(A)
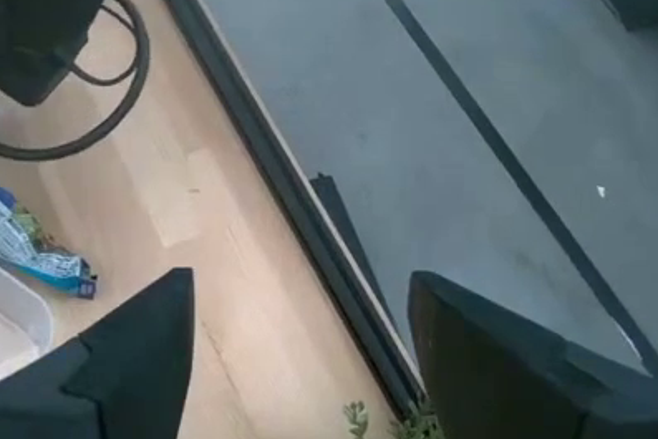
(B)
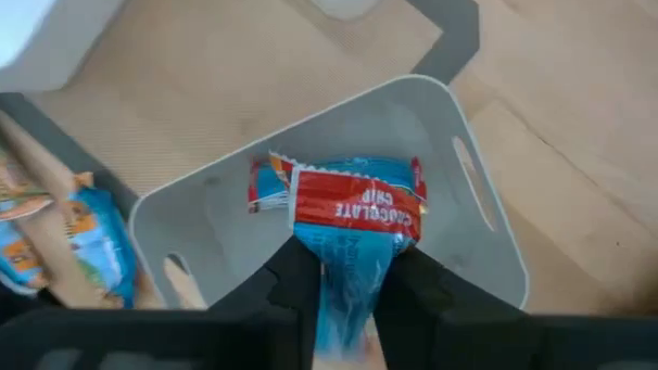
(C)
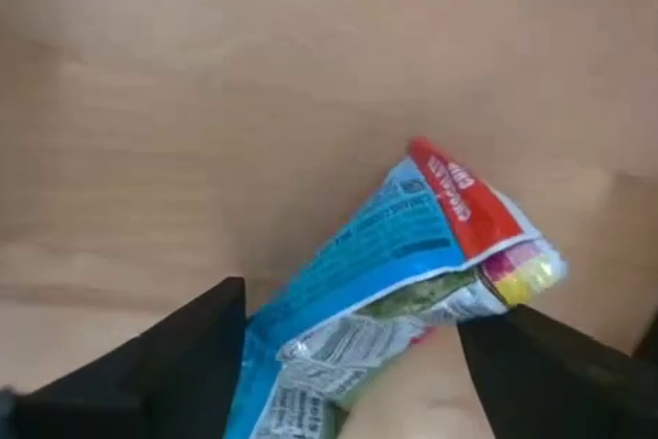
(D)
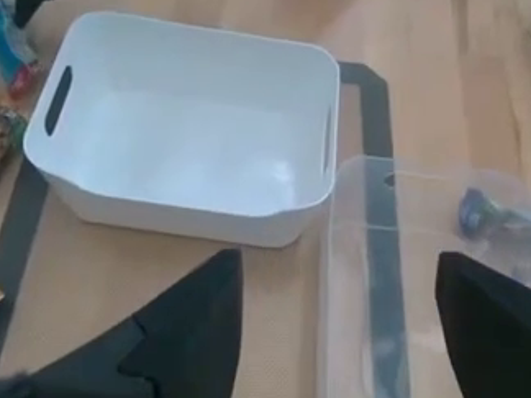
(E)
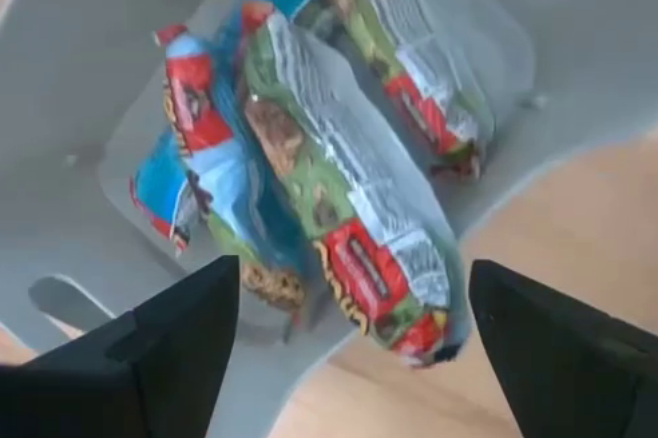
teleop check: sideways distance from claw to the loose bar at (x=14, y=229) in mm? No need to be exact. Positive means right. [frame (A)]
-168
